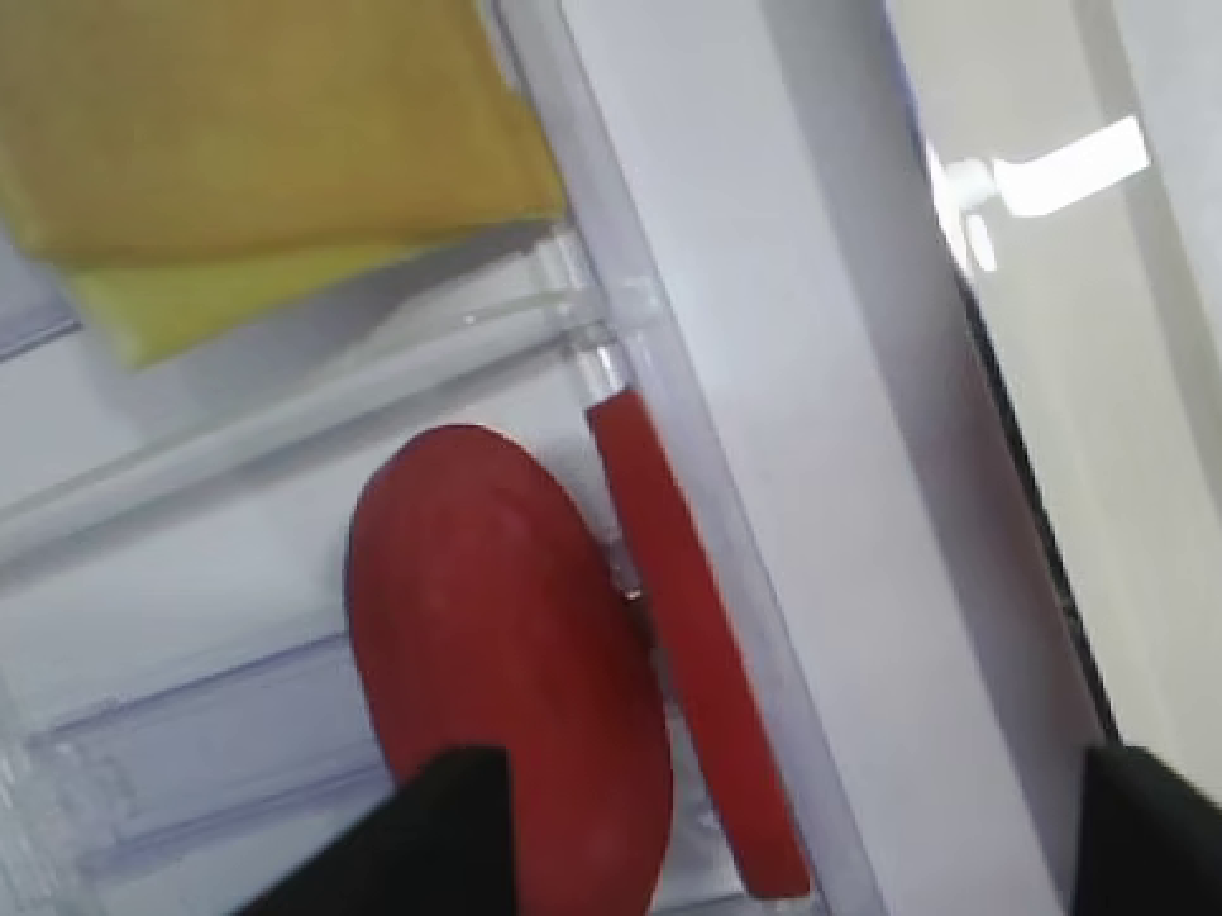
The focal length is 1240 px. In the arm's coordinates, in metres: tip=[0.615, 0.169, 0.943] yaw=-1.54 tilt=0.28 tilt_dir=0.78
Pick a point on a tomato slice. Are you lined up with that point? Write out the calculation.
Tomato slice: pixel (494, 631)
Spot straight below the gripper: (908, 601)
Offset right in the picture ~ -0.055 m
Offset up in the picture ~ 0.006 m (measured parallel to the ground, though from here the point appears below the landing spot)
Picture right, in the arm's axes = (cos(yaw), sin(yaw)) = (cos(-1.54), sin(-1.54)) = (0.031, -1.000)
Picture up, in the arm's axes = (-sin(yaw), cos(yaw)) = (1.000, 0.031)
Move = offset right * picture right + offset up * picture up = -0.055 * (0.031, -1.000) + 0.006 * (1.000, 0.031) = (0.004, 0.055) m
Target = tip + move = (0.615, 0.169) + (0.004, 0.055) = (0.619, 0.224) m
Length of the move = sqrt(0.004**2 + 0.055**2) = 0.055 m
Lined up (within 0.02 m)? 0.055 >= 0.02, so no
